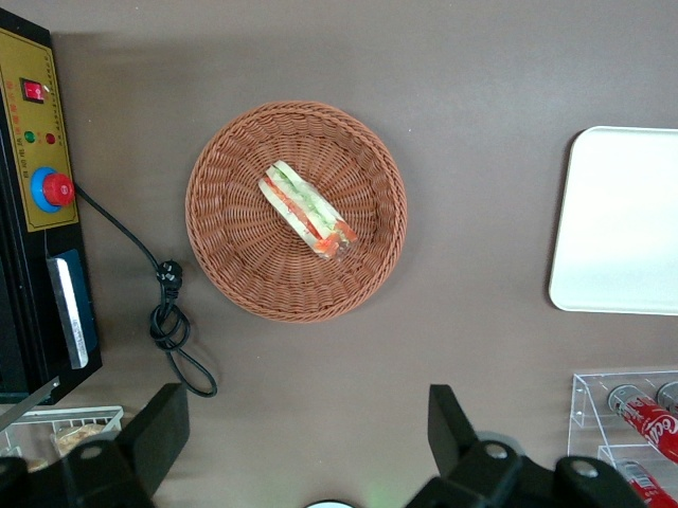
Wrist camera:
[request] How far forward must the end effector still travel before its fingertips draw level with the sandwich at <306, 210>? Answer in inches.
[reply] 13.6in
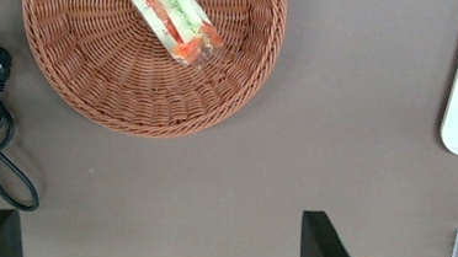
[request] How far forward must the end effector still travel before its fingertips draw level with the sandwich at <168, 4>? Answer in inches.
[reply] 13.1in
